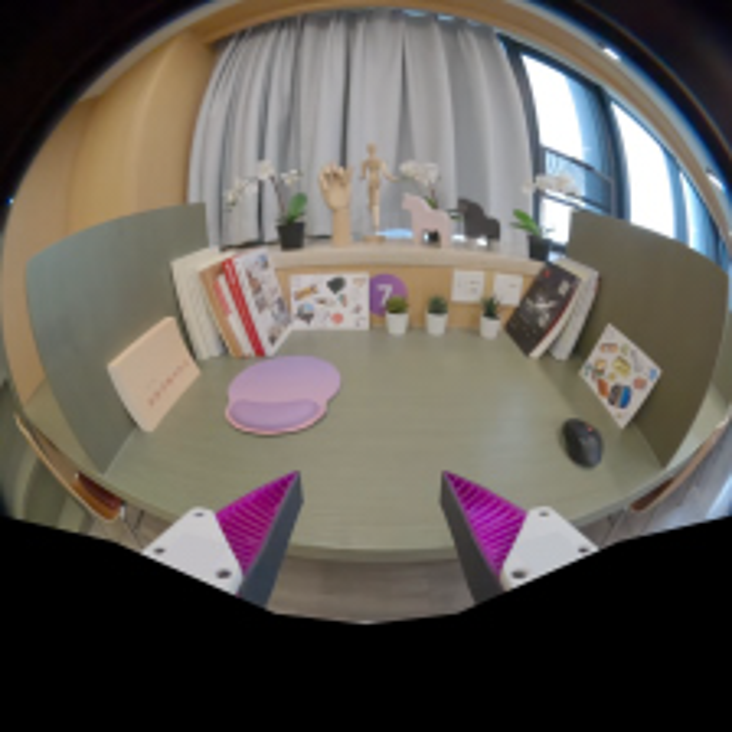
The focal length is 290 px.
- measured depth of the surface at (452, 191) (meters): 0.870
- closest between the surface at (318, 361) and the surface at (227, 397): surface at (227, 397)
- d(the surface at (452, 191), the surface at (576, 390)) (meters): 0.796
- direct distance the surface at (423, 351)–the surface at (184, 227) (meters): 0.676
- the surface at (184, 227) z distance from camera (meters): 0.542
